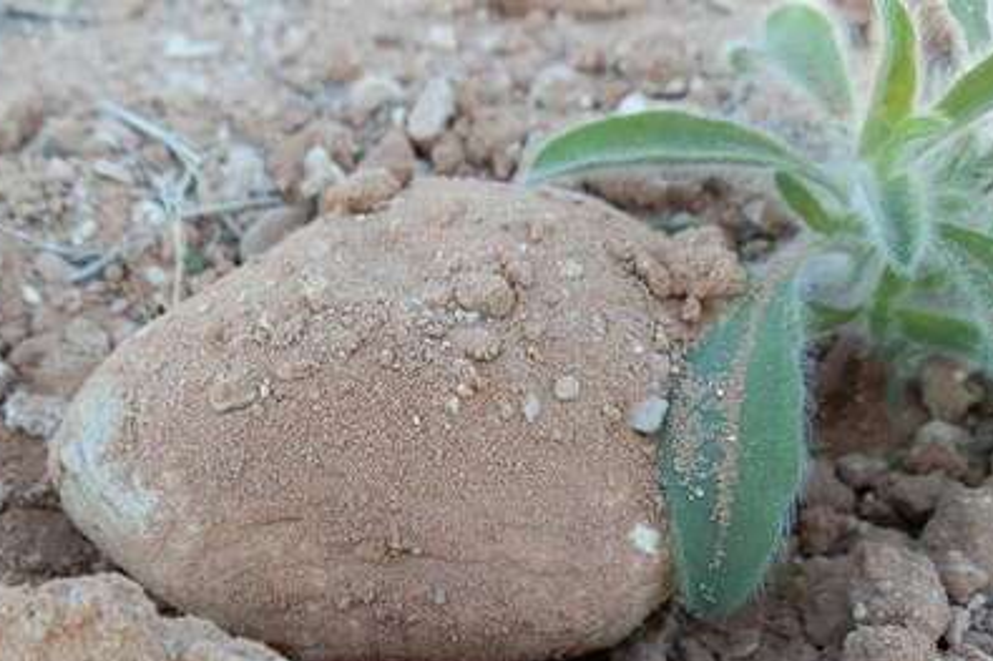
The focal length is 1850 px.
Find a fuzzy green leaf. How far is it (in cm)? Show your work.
Pixel: (735, 451)
Edge pixels: (710, 614), (783, 280)
Span in the image = √((783 - 710)² + (614 - 280)²) = 342 px
Physical span ≈ 4.8 cm
Distance = focal length × physical span / span in the image = 1850 × 4.8 / 342 = 26.0 cm
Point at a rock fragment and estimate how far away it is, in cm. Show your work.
Pixel: (395, 410)
Edge pixels: (64, 496), (662, 390)
Span in the image = √((662 - 64)² + (496 - 390)²) = 607 px
Physical span ≈ 8.3 cm
Distance = focal length × physical span / span in the image = 1850 × 8.3 / 607 = 25.3 cm
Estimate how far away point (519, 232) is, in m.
0.270
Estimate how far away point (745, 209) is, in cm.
31.5
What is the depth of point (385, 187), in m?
0.282
